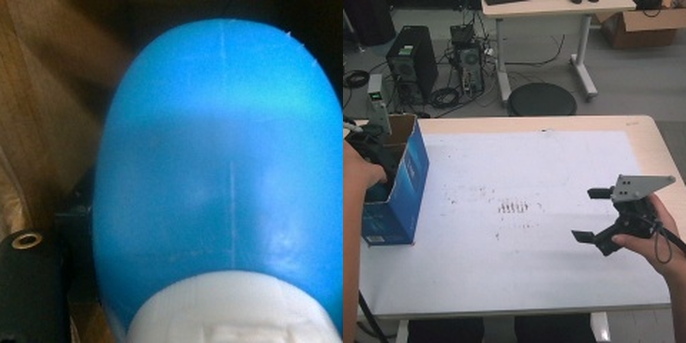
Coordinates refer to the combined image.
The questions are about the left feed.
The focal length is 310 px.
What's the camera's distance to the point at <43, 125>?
Approximately 81 millimetres.
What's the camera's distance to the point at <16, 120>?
Approximately 70 millimetres.
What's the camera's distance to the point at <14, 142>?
Approximately 60 millimetres.
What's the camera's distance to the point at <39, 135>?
Approximately 72 millimetres.
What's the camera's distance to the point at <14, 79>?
Approximately 69 millimetres.
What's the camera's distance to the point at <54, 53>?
Approximately 88 millimetres.
